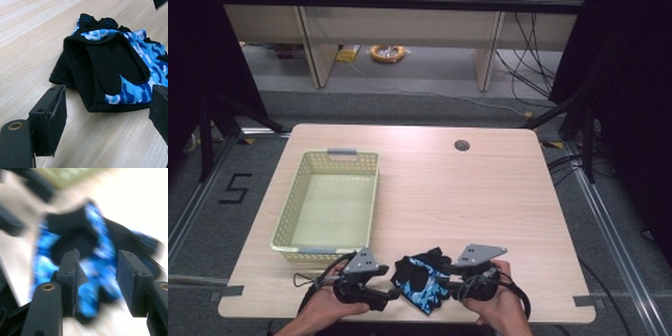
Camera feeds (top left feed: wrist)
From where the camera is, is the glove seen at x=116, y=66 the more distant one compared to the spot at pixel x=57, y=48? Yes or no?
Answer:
no
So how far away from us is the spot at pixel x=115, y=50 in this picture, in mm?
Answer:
I'd estimate 130 mm.
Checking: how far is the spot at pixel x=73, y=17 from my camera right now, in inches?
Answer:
8.1 in.
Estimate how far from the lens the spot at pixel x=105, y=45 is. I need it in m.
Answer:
Maybe 0.122 m.
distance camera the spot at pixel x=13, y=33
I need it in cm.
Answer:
17.5 cm.
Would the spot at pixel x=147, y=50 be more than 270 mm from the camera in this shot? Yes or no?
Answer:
no
